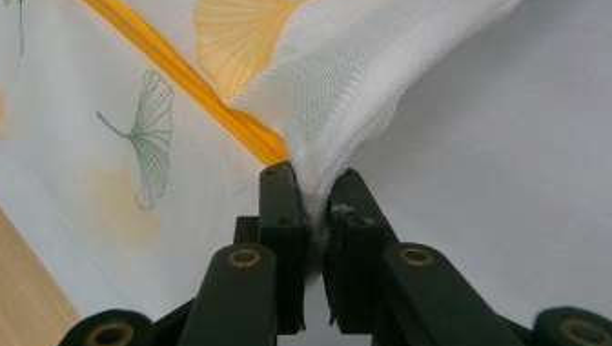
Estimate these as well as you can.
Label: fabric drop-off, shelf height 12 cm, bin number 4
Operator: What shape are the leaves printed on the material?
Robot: They are fan-shaped.
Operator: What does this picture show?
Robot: It shows a dark robotic gripper holding a fold of white, leaf-patterned fabric.
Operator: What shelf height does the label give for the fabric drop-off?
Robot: The label gives a shelf height of 12 cm.
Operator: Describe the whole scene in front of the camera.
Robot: A black two-fingered gripper pinches a piece of thin white fabric with a leaf print and a yellow-orange strip along it. The fabric lies over a pale, plain surface, and a bit of light wood-coloured surface shows at the lower left.
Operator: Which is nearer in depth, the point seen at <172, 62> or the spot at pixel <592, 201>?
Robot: Depth-wise, of the point seen at <172, 62> and the spot at pixel <592, 201>, the nearer is the spot at pixel <592, 201>.
